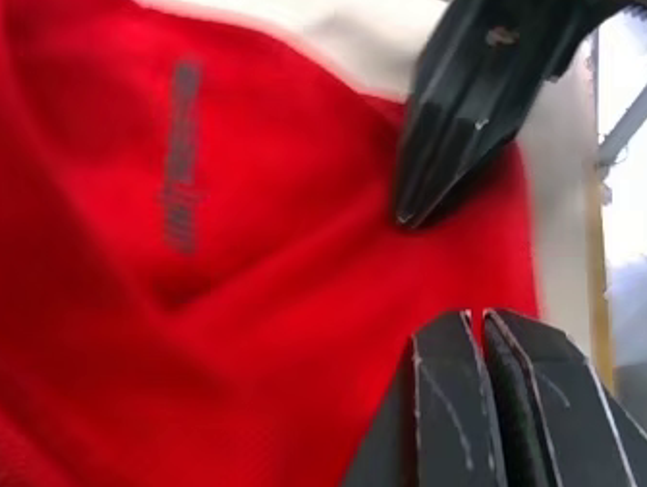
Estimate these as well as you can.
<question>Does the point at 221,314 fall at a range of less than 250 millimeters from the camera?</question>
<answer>yes</answer>
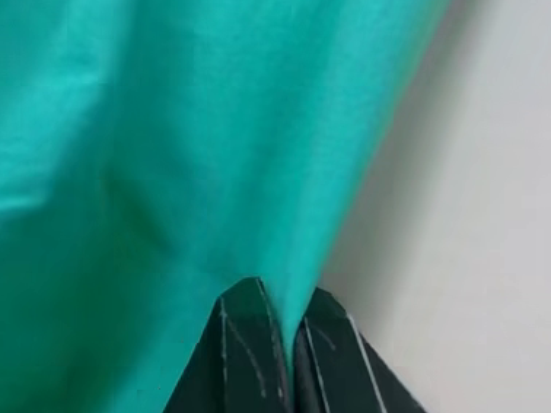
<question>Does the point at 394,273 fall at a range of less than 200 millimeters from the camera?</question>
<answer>yes</answer>
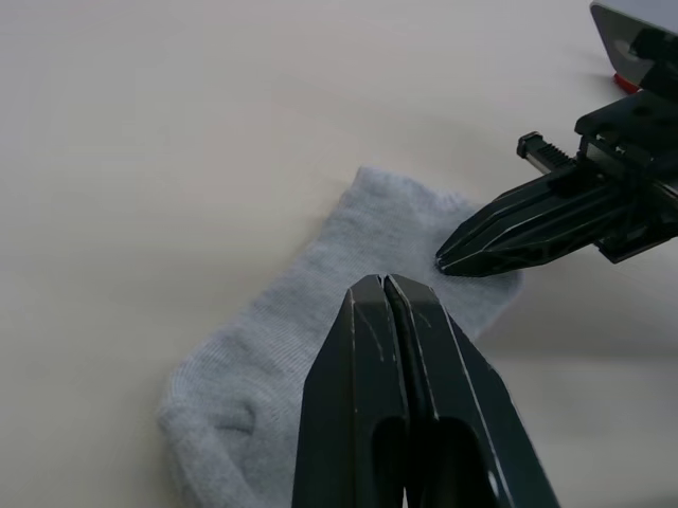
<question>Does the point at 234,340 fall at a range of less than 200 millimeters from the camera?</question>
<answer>yes</answer>
